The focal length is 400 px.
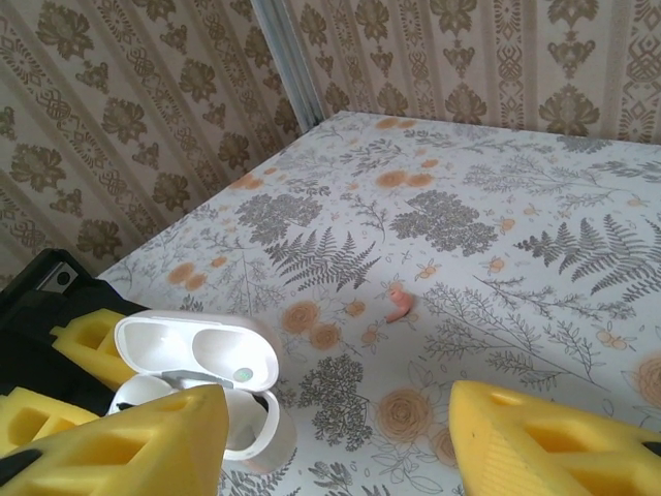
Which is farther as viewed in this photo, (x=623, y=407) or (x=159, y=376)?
(x=623, y=407)

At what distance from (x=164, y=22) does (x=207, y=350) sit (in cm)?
68.2

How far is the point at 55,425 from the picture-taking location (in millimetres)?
127

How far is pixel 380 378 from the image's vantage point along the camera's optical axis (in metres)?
0.320

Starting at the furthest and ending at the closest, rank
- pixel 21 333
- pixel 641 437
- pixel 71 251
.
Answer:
pixel 71 251 > pixel 21 333 > pixel 641 437

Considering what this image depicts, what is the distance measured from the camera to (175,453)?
0.216 feet

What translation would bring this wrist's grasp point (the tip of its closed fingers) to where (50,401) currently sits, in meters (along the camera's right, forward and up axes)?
(-0.094, 0.037, -0.015)

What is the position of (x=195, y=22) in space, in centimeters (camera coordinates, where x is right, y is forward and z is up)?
(-22.9, 66.4, 37.5)

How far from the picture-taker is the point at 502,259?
0.372 meters

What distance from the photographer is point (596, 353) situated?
0.279 m

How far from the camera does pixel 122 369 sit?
0.143m

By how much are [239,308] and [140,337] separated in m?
0.316

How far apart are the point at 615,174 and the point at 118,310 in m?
0.461

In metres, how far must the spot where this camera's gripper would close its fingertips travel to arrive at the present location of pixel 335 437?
0.227

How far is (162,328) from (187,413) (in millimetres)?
58

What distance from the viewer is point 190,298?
485mm

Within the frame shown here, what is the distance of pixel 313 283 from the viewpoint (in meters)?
0.433

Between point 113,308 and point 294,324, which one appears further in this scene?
point 294,324

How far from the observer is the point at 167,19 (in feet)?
2.085

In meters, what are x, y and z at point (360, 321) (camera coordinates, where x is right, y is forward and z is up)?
(0.025, 0.371, -0.068)

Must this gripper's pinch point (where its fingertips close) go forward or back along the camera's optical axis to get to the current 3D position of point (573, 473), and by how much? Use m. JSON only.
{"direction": "back", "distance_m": 0.036}

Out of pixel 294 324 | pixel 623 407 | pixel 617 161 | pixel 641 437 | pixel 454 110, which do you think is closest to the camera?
pixel 641 437

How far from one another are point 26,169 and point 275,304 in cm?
44.4

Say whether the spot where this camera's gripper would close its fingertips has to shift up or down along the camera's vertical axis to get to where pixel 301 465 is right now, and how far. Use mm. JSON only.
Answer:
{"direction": "down", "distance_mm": 121}

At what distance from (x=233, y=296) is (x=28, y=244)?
14.96 inches

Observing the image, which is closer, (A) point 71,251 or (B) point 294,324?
(B) point 294,324

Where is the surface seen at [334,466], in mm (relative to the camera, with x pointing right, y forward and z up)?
(0, 280, -153)
